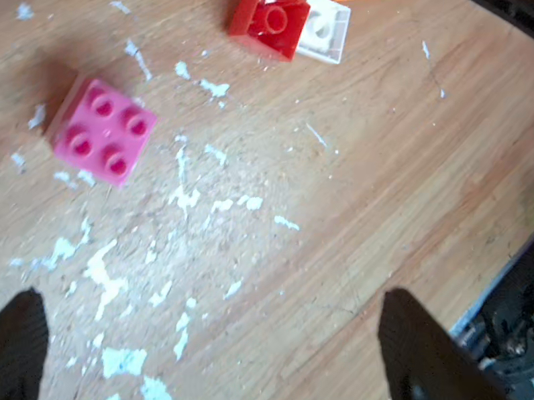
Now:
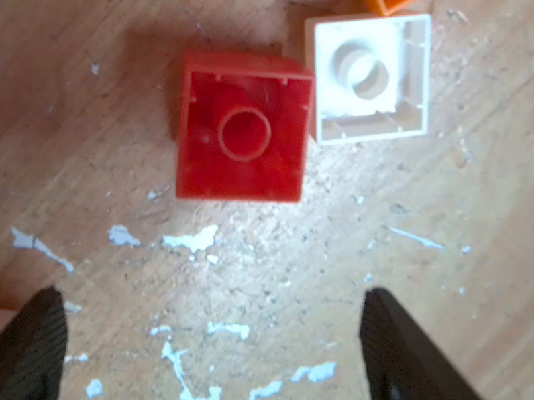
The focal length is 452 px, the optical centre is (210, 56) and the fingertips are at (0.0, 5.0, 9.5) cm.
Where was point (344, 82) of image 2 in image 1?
[311, 27]
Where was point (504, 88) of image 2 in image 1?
[366, 70]
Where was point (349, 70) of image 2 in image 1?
[313, 23]
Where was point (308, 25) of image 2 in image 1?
out of view
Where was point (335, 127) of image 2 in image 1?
[303, 48]
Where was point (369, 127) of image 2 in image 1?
[317, 54]
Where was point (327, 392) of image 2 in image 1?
[252, 220]
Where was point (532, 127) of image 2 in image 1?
[373, 96]
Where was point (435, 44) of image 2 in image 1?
[344, 34]
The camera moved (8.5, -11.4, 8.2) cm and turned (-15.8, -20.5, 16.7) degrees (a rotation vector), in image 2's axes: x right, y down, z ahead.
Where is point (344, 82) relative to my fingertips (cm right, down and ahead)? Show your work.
Same point in image 1: (311, 27)
Lens distortion: small
With the camera's turn undone = (311, 27) rotated by (15.8, 20.5, -16.7) degrees = (481, -183)
Parallax in y = -183 - 82 = -265 px
Pixels from centre = -183 - 56 = -239 px
Depth = (focal length · move down - pixels from centre · move ahead) / parallax = (452 · (-11.4) - (-239) · 8.2) / (-265) = (-5152.8 - (-1959.8)) / (-265) = -3193 / (-265) = 12.0 cm
Right of the camera = (x - centre x) · depth / focal length = (344 - 210) · 12.0 / 452 = 3.6 cm
Down from the camera = (y - centre y) · depth / focal length = (82 - 56) · 12.0 / 452 = 0.7 cm
Offset = (right, down, depth) - fingertips = (3.6, 0.7, 12.0) - (0.0, 5.0, 9.5) = (3.6, -4.3, 2.5) cm
Between the fingers? no
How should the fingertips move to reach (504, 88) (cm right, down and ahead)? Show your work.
Same point in image 1: (366, 70)
Lens distortion: small
With the camera's turn undone = (366, 70) rotated by (15.8, 20.5, -16.7) degrees = (572, -156)
Parallax in y = -156 - 88 = -244 px
Pixels from centre = -156 - 56 = -212 px
Depth = (focal length · move down - pixels from centre · move ahead) / parallax = (452 · (-11.4) - (-212) · 8.2) / (-244) = (-5152.8 - (-1738.4)) / (-244) = -3414.4 / (-244) = 14.0 cm
Right of the camera = (x - centre x) · depth / focal length = (504 - 210) · 14.0 / 452 = 9.1 cm
Down from the camera = (y - centre y) · depth / focal length = (88 - 56) · 14.0 / 452 = 1.0 cm
Offset = (right, down, depth) - fingertips = (9.1, 1.0, 14.0) - (0.0, 5.0, 9.5) = (9.1, -4.0, 4.5) cm
Between the fingers? no
